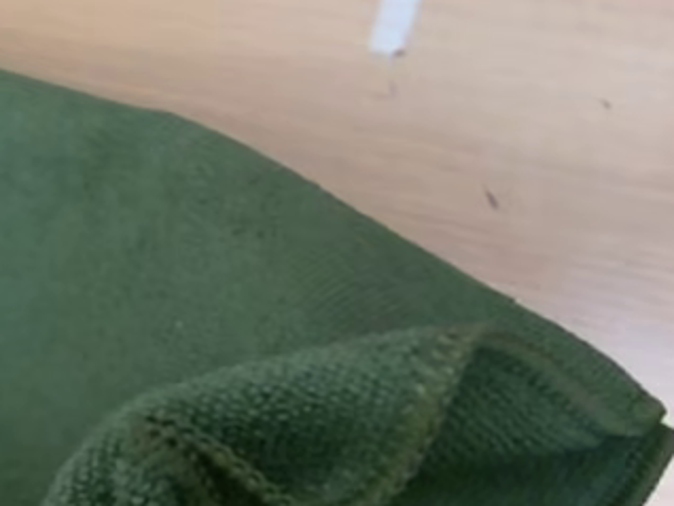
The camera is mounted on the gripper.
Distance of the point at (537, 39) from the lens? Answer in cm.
Around 27.8 cm.
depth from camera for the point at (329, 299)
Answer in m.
Close to 0.257 m.
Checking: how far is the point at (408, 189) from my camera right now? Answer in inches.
Depth: 10.7 in.
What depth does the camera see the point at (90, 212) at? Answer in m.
About 0.269 m from the camera.
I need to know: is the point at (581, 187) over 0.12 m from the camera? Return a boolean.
True
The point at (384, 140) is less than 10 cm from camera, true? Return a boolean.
False
